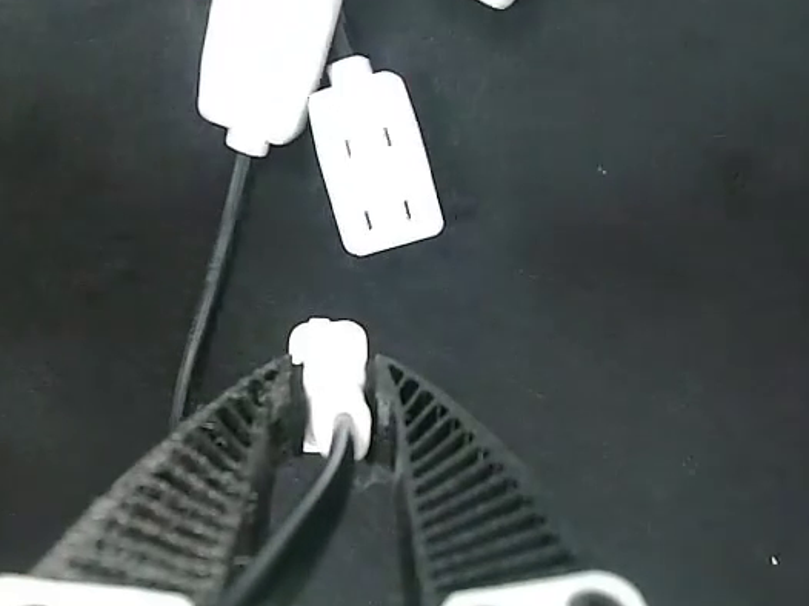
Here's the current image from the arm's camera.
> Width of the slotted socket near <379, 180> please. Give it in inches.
roughly 1.2 inches
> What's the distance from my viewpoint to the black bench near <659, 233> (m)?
roughly 0.226 metres
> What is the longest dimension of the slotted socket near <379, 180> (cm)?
roughly 5.7 centimetres
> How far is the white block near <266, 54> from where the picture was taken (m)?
roughly 0.199 metres
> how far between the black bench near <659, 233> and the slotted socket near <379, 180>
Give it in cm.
roughly 9.3 centimetres
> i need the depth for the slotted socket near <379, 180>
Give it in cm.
roughly 20.9 centimetres
